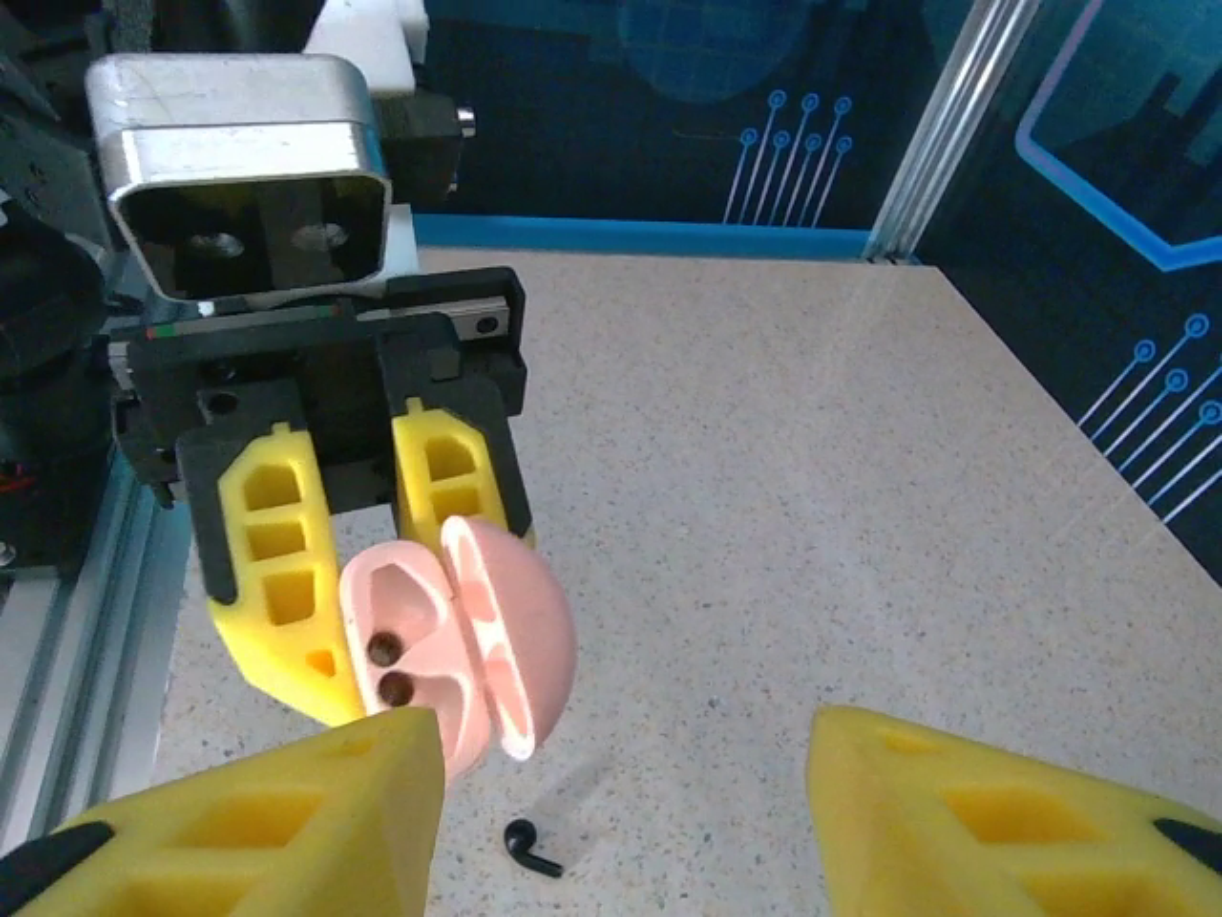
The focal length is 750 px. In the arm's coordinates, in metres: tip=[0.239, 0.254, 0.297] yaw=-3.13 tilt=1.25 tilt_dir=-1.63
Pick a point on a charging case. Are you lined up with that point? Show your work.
Charging case: at (411, 640)
Going straight down, the gripper lands: below the picture
Offset right in the picture ≈ -0.034 m
Offset up in the picture ≈ 0.038 m
Picture right, in the arm's axes = (cos(yaw), sin(yaw)) = (cos(-3.13), sin(-3.13)) = (-1.000, -0.012)
Picture up, in the arm's axes = (-sin(yaw), cos(yaw)) = (0.012, -1.000)
Move = offset right * picture right + offset up * picture up = -0.034 * (-1.000, -0.012) + 0.038 * (0.012, -1.000) = (0.034, -0.038) m
Target = tip + move = (0.239, 0.254) + (0.034, -0.038) = (0.273, 0.216) m
Distance to move = sqrt(0.034^2 + (-0.038)^2) = 0.051 m
Lined up (within 0.02 m)? 0.051 >= 0.02, so no
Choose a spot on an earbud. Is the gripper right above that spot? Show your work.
Earbud: at (522, 837)
Going straight down, the gripper lands: below the picture
Offset right in the picture ≈ 0.008 m
Offset up in the picture ≈ 0.080 m
Picture right, in the arm's axes = (cos(yaw), sin(yaw)) = (cos(-3.13), sin(-3.13)) = (-1.000, -0.012)
Picture up, in the arm's axes = (-sin(yaw), cos(yaw)) = (0.012, -1.000)
Move = offset right * picture right + offset up * picture up = 0.008 * (-1.000, -0.012) + 0.080 * (0.012, -1.000) = (-0.007, -0.080) m
Target = tip + move = (0.239, 0.254) + (-0.007, -0.080) = (0.232, 0.174) m
Distance to move = sqrt((-0.007)^2 + (-0.080)^2) = 0.080 m
Lined up (within 0.02 m)? 0.080 >= 0.02, so no
